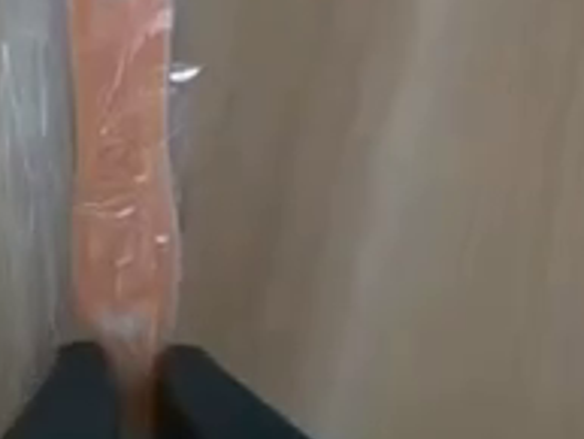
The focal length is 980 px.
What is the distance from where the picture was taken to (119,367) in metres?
0.10

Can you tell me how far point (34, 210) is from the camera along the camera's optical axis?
105 millimetres

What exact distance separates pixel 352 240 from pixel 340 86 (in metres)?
0.02

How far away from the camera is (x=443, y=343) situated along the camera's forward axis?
4.81 inches

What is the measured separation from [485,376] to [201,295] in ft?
0.12

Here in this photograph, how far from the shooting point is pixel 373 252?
120mm

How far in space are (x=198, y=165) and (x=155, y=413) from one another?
0.03 meters

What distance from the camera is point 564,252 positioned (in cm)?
13.0

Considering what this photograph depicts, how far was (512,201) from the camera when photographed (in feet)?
0.42

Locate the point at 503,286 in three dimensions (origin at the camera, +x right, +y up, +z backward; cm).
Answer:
(2.4, -0.8, -12.7)

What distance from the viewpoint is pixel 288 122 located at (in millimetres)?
118

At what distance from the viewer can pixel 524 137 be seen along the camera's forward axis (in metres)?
0.13

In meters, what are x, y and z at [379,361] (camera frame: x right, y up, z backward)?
(0.009, -0.016, -0.119)

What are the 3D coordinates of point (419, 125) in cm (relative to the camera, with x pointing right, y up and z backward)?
(1.4, 1.1, -12.5)

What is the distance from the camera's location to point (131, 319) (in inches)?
4.18
